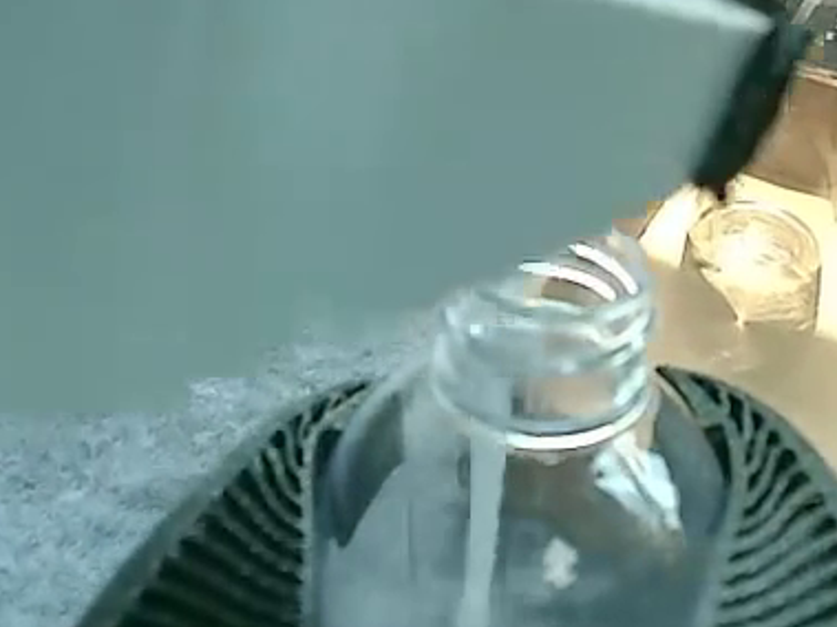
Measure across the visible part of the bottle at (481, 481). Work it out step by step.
True size: about 4.0 cm
Edges: (325, 481), (721, 481)
Apparent size = 721 - 325 = 396 px
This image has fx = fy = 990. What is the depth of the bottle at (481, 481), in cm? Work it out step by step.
Distance from the camera = focal length * true size / apparent size = 990 * 4.0 / 396 = 10.0 cm
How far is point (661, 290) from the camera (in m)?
0.285
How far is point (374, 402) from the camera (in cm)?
10.6
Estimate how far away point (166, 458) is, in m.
0.237
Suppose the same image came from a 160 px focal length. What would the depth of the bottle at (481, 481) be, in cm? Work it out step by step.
Distance from the camera = focal length * true size / apparent size = 160 * 4.0 / 396 = 1.6 cm
